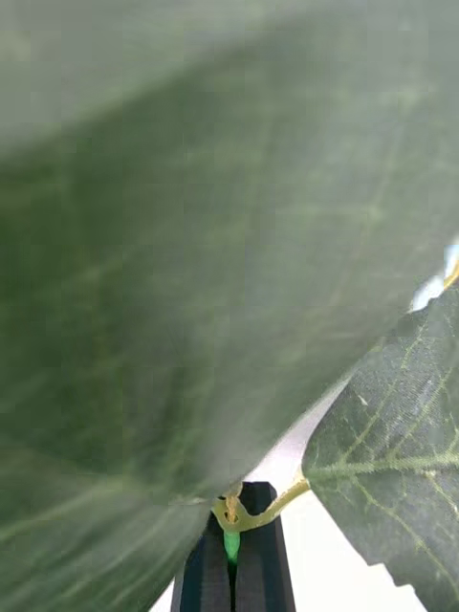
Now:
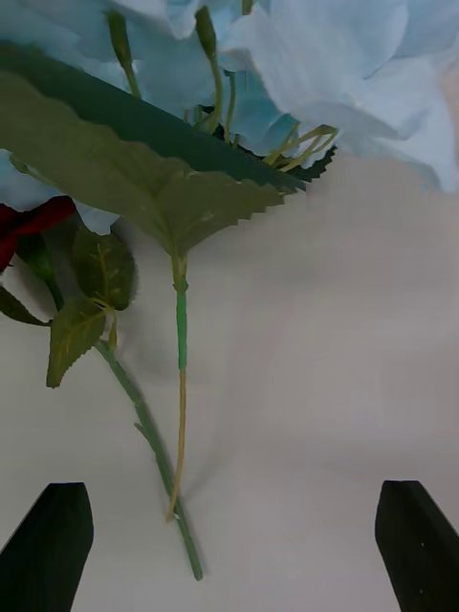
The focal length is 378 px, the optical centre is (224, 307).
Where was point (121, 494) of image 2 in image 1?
out of view
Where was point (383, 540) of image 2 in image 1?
on the gripper
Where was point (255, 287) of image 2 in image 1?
out of view
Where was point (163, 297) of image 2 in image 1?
out of view
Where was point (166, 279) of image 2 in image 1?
out of view
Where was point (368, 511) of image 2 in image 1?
out of view
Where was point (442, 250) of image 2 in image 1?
out of view
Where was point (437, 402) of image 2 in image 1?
out of view
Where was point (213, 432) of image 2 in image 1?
out of view
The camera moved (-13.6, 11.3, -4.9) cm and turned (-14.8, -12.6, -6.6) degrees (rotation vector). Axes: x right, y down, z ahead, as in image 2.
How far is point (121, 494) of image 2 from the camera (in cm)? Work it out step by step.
Same point in image 1: out of view, so can't triangulate
Estimated depth ≈ 24.3 cm
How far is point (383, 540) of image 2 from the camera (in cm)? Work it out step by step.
Same point in image 1: it moves with the camera, so can't triangulate
Estimated depth ≈ 9.9 cm
